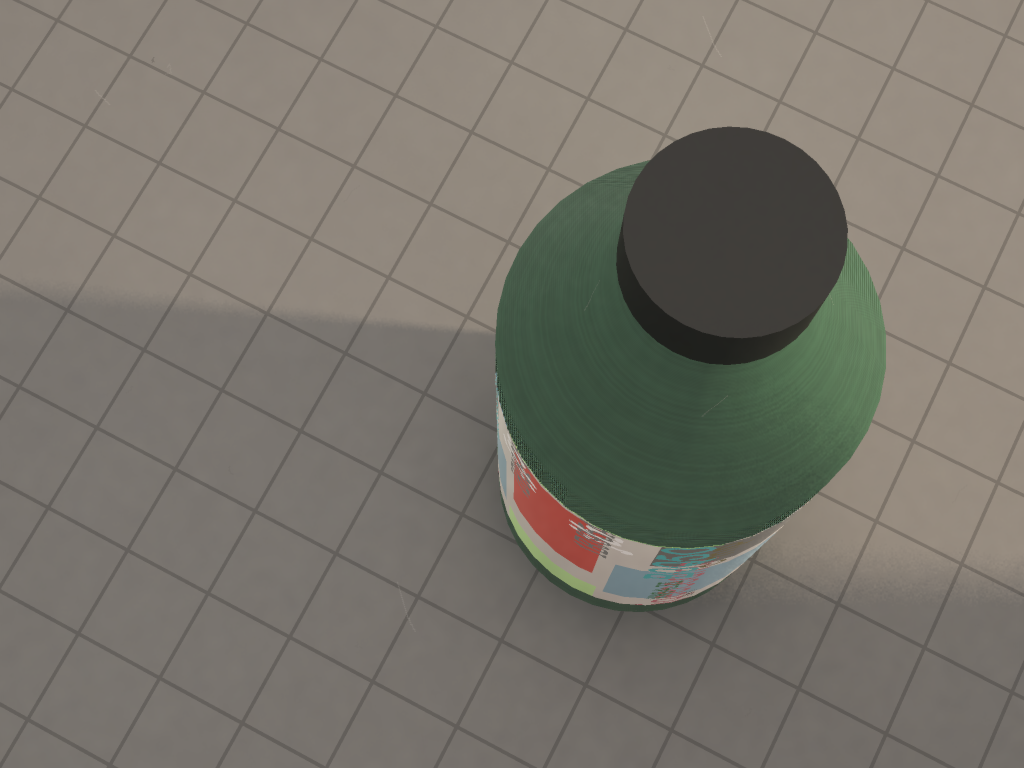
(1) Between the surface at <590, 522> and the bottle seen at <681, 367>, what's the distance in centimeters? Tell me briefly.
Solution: Straight line: 5.0 cm.
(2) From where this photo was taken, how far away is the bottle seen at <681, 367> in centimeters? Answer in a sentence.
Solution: That's 21.6 cm.
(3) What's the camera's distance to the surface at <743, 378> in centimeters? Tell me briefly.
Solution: Roughly 21.7 cm from the viewpoint.
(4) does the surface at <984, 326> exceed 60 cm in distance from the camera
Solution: No
